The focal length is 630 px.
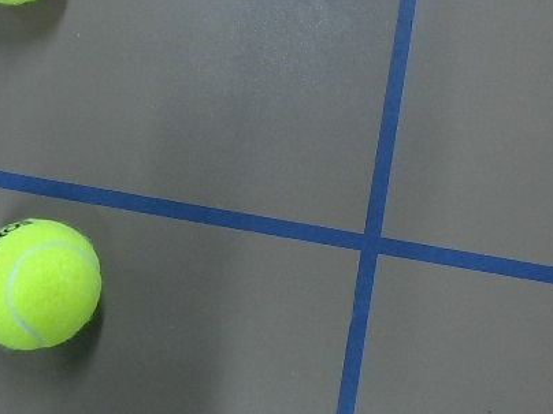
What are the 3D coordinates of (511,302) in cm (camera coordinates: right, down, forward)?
(13.9, 5.7, 38.1)

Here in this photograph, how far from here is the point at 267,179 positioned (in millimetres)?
382

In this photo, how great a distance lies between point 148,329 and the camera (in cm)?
37.0

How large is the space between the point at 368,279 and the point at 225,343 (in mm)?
93

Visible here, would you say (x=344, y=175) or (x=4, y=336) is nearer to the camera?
(x=4, y=336)

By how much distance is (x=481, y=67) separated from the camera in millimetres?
394

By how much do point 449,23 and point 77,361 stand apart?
0.30 m

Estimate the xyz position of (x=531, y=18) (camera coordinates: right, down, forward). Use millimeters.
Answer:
(161, -119, 399)

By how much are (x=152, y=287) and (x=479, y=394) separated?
7.90 inches

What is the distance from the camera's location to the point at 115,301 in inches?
14.61

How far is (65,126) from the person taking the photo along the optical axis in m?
0.38

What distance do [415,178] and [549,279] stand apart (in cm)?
9.9

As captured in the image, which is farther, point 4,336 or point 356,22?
point 356,22

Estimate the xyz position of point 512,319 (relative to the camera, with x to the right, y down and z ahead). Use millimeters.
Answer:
(139, 66, 381)

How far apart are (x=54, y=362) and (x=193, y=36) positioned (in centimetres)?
21.3

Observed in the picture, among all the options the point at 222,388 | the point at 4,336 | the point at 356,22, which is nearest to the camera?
the point at 4,336

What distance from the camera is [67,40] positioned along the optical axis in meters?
0.38

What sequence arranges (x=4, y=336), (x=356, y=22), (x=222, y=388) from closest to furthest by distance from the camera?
1. (x=4, y=336)
2. (x=222, y=388)
3. (x=356, y=22)

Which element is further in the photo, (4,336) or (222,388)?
(222,388)

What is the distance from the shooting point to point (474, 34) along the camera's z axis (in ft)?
1.30

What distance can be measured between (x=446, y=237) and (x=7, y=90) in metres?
0.28

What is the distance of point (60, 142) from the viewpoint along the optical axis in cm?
37.8

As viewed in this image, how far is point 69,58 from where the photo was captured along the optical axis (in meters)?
0.38
